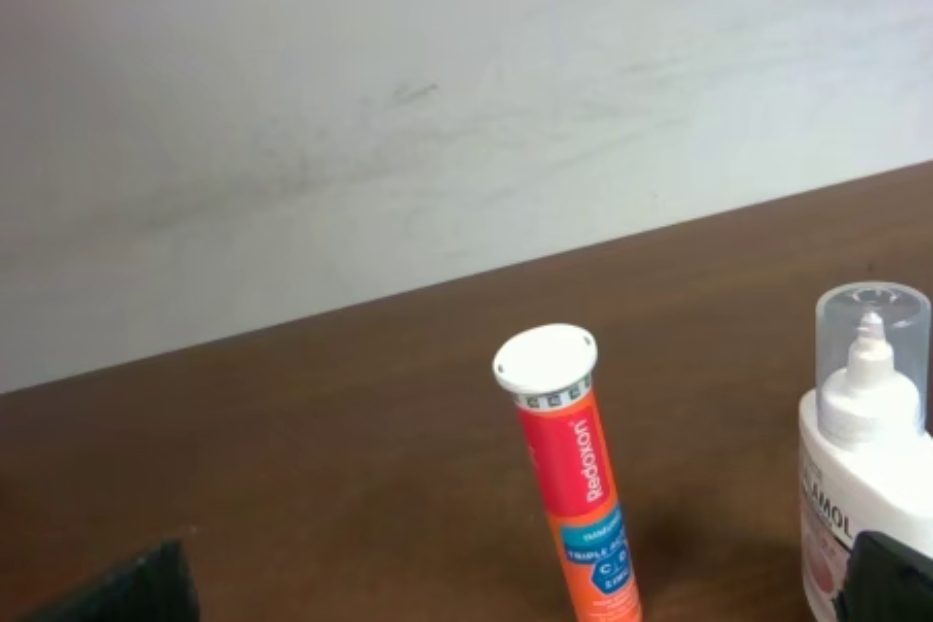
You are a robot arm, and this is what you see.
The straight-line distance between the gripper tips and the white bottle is 14.8 cm.
